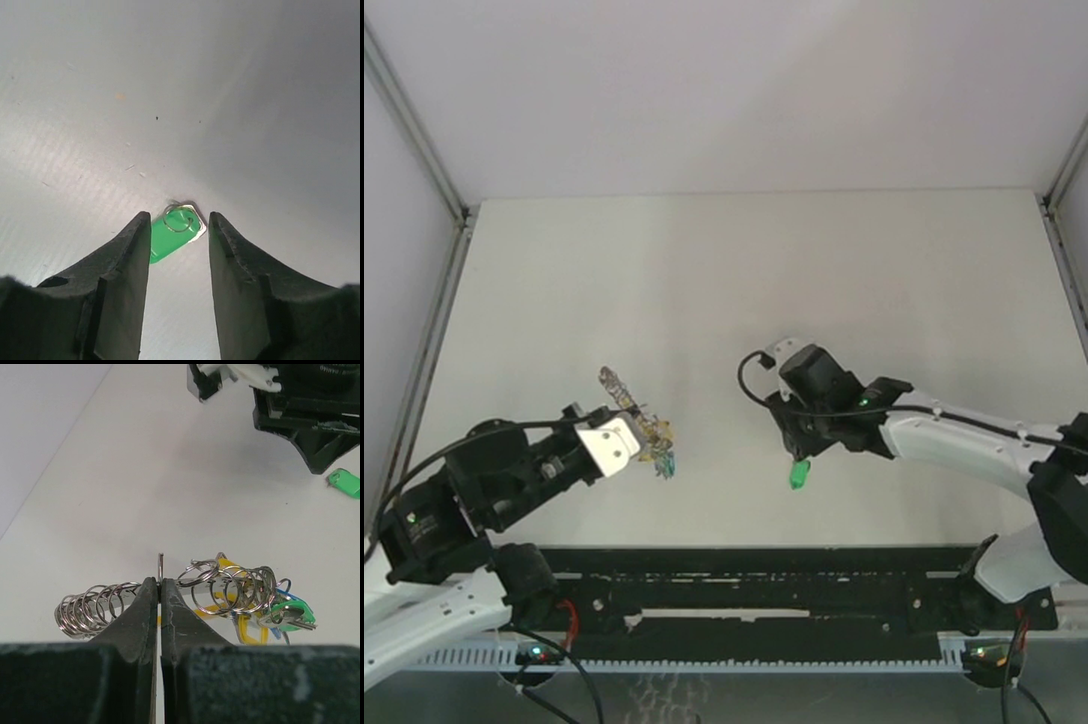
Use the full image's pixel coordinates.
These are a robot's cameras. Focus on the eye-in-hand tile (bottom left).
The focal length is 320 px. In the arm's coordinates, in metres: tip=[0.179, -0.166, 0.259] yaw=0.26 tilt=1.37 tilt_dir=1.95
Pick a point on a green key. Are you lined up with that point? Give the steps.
Green key: at (349, 484)
Going straight down, the gripper lands at: (277, 651)
Gap right in the image: about 0.109 m
Gap up in the image: about 0.172 m
Image right, in the arm's axes = (cos(yaw), sin(yaw)) = (cos(0.26), sin(0.26)) = (0.966, 0.257)
Image up, in the arm's axes = (-sin(yaw), cos(yaw)) = (-0.257, 0.966)
Move = gap right * image right + gap up * image up = 0.109 * (0.966, 0.257) + 0.172 * (-0.257, 0.966) = (0.061, 0.194) m
Goal = tip + move = (0.179, -0.166) + (0.061, 0.194) = (0.240, 0.028) m
Length of the move = sqrt(0.061^2 + 0.194^2) = 0.203 m
Lined up (within 0.02 m)? 0.203 >= 0.02, so no
